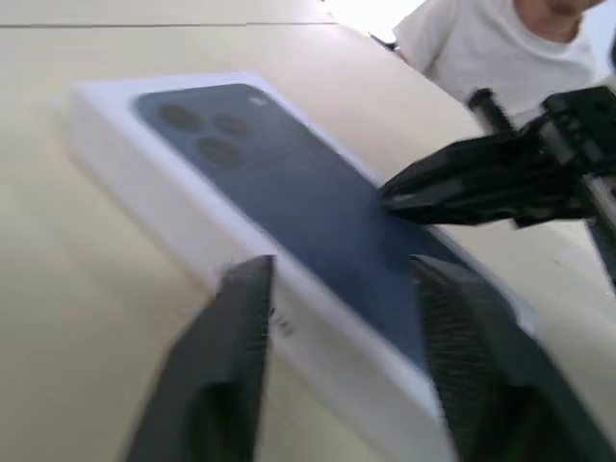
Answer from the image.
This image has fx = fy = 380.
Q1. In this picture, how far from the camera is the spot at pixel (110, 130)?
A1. 12.7 centimetres

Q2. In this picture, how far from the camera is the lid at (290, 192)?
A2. 14.2 centimetres

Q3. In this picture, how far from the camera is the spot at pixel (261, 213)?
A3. 12.6 centimetres

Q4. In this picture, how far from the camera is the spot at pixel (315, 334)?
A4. 11.4 centimetres

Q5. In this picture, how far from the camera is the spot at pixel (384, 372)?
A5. 10.8 centimetres

